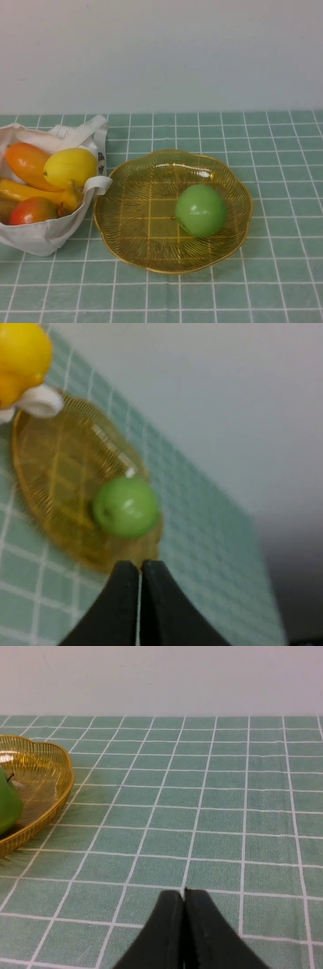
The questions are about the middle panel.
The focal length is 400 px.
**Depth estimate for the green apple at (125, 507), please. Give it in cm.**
About 39.5 centimeters.

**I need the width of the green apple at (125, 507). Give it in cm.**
About 6.7 centimeters.

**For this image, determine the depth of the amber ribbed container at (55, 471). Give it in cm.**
About 40.7 centimeters.

